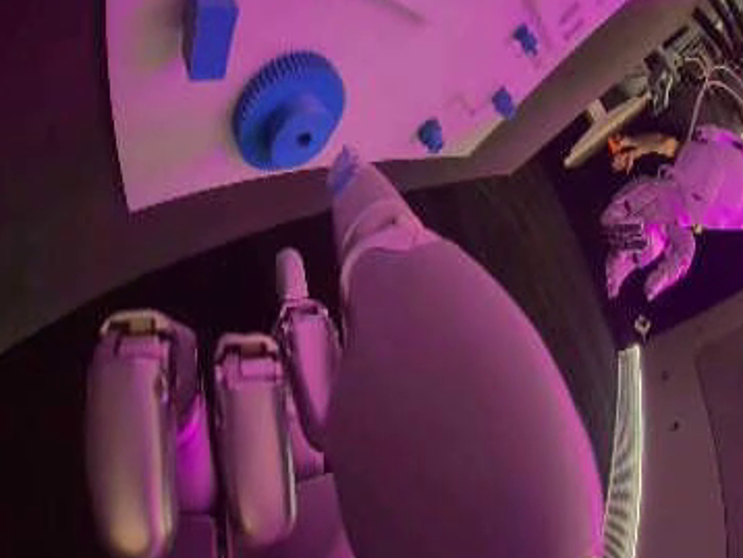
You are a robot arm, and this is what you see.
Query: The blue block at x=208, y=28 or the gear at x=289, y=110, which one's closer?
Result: the blue block
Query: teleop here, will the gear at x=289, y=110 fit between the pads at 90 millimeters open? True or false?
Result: true
